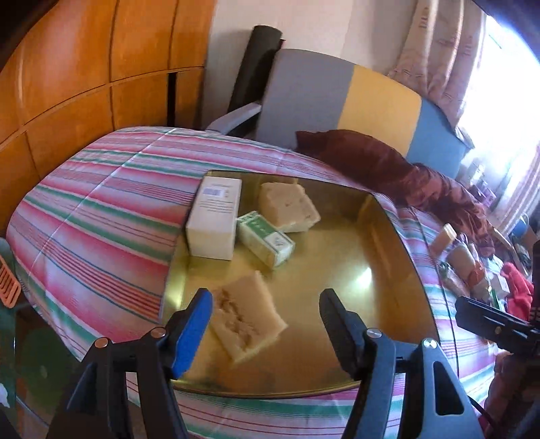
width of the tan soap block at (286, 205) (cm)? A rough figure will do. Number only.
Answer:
7
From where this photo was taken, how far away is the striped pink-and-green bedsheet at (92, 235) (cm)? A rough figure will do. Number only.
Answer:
23
